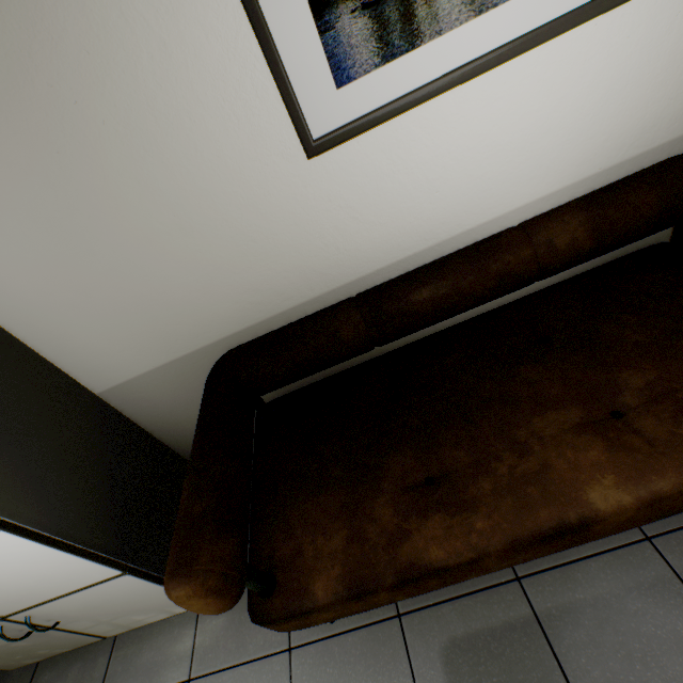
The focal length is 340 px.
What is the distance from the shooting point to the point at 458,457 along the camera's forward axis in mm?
1215

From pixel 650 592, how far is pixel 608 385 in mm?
733

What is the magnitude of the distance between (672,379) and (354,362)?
1184 millimetres

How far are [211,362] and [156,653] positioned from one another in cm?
145

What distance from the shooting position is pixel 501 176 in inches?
49.5

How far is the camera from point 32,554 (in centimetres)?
110

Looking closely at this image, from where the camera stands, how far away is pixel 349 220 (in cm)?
127

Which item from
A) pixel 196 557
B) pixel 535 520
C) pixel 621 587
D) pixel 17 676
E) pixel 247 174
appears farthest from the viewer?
pixel 17 676

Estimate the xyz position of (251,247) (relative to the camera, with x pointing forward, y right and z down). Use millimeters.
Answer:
(1272, -336, -352)

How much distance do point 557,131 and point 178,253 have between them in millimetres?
1410

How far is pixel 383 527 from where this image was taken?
3.73ft

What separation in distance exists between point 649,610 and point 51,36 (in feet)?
8.08

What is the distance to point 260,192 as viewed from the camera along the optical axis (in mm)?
1161

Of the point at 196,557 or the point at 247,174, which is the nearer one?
the point at 196,557

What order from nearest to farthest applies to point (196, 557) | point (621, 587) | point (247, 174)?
point (196, 557)
point (247, 174)
point (621, 587)

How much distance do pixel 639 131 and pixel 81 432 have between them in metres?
2.37

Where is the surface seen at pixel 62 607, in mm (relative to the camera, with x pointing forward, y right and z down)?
(1386, -1132, 1080)

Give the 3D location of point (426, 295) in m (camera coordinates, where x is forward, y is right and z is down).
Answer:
(1.33, 0.33, -0.18)

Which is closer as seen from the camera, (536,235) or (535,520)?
(535,520)

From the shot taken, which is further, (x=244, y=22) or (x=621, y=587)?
(x=621, y=587)

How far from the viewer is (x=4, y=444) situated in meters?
1.07

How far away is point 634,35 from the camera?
3.46 ft

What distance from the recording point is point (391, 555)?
3.51ft
